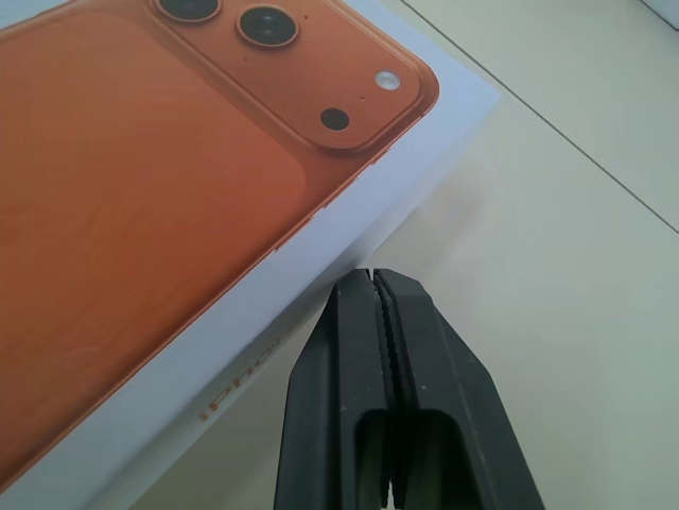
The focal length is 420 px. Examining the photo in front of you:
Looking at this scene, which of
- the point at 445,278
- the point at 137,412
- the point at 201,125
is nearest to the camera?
the point at 137,412

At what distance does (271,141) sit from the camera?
0.09m

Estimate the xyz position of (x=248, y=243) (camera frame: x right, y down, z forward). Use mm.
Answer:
(-16, -2, 80)

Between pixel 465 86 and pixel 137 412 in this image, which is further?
pixel 465 86

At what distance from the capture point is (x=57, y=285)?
0.07 m

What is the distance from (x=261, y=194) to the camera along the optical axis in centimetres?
8.5

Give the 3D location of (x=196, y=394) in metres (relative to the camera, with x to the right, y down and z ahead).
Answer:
(-0.022, 0.023, 0.068)

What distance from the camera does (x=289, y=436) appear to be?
5.7 cm

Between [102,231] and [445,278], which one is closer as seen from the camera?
[102,231]

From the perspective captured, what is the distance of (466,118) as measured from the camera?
10.4cm

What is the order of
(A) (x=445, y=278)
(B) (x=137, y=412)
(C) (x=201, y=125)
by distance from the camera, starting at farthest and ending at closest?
(A) (x=445, y=278) → (C) (x=201, y=125) → (B) (x=137, y=412)

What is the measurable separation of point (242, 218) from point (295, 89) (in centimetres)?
3.6

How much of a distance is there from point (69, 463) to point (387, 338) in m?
0.05

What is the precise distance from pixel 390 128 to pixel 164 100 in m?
0.05

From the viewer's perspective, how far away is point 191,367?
0.07 metres

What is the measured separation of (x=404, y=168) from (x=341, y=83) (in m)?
0.03

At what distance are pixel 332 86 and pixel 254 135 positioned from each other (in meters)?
0.02

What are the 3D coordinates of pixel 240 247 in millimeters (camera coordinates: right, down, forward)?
(-18, -2, 79)

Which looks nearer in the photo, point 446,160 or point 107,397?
point 107,397

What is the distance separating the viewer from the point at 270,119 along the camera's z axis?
0.09 meters

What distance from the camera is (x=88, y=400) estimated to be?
0.07 metres

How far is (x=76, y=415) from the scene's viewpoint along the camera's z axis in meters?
0.06
